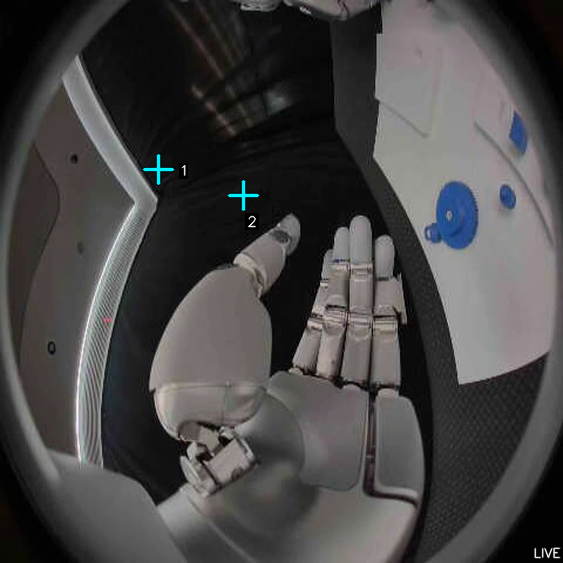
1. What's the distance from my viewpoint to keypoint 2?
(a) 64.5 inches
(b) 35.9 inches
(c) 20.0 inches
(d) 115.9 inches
b
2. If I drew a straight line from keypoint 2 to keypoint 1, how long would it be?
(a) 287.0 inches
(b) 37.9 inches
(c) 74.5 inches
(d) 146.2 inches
b
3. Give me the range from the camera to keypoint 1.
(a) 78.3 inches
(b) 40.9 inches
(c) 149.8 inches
b
